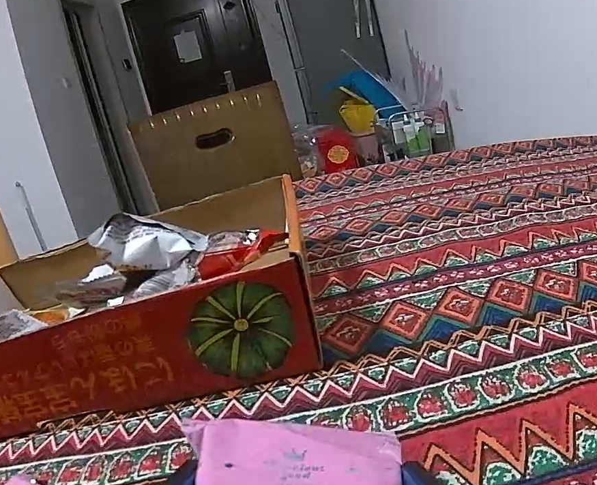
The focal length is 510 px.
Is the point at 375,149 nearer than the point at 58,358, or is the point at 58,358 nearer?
the point at 58,358

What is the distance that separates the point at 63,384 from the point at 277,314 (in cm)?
13.7

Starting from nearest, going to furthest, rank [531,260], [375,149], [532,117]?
[531,260] → [532,117] → [375,149]

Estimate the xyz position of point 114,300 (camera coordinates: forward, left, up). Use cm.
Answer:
(28.6, 10.9, -3.1)

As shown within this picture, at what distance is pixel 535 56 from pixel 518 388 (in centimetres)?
118.6

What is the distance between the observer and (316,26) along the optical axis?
292.9cm

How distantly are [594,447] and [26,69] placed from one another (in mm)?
3105

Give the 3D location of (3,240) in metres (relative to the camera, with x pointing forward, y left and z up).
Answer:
(0.668, 0.437, 0.023)

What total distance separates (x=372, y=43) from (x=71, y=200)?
6.637 ft

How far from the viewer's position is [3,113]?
2.540m

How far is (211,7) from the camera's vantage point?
449.3 centimetres

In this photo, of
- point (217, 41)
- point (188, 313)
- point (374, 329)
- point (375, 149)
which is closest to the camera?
point (188, 313)

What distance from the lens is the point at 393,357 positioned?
0.905ft

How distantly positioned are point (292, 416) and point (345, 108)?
107.74 inches

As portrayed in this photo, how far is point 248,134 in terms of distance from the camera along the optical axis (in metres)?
1.274

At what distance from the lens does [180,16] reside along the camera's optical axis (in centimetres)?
450.7

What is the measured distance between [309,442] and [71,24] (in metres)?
4.020

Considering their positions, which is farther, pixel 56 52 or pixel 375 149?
pixel 56 52

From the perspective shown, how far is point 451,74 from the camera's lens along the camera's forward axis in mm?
1859

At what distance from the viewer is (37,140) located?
8.580 feet

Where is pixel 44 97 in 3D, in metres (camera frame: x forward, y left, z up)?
(2.694, 1.492, 0.934)

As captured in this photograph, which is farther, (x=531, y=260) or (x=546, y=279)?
(x=531, y=260)

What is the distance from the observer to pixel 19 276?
48.4 centimetres
